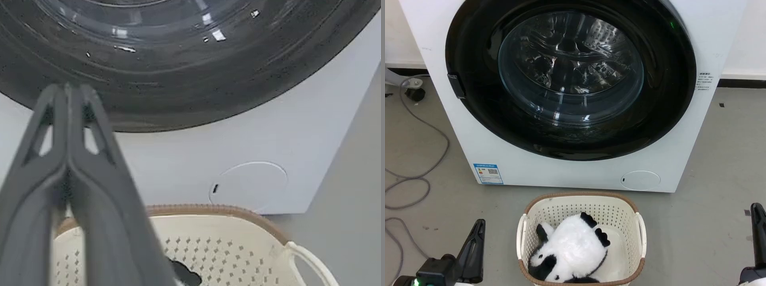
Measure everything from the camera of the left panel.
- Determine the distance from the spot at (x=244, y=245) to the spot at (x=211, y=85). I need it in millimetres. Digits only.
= 210
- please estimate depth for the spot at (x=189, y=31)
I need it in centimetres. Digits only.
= 52.5
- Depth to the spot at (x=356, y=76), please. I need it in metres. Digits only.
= 0.618
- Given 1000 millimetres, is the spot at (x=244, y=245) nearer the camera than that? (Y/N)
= Y
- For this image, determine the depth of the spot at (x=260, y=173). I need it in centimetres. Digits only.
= 70.4
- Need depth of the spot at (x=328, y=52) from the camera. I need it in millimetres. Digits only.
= 532
